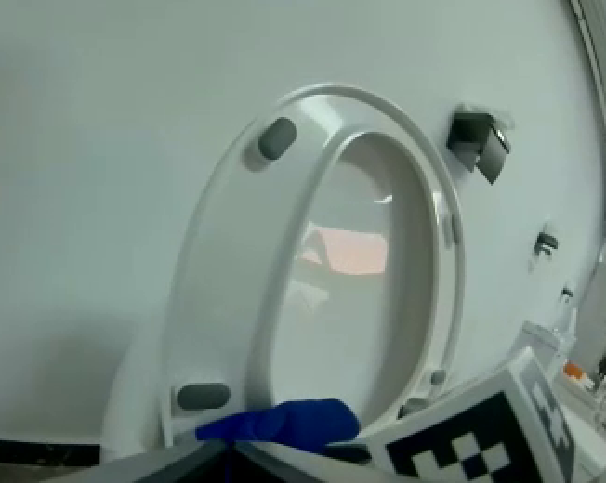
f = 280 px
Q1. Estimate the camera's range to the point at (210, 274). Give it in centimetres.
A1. 17.4

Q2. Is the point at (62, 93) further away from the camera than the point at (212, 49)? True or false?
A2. false

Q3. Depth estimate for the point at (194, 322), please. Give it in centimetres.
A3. 16.4

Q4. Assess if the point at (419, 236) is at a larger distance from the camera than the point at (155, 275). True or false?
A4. false

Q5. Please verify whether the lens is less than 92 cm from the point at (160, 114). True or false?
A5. true

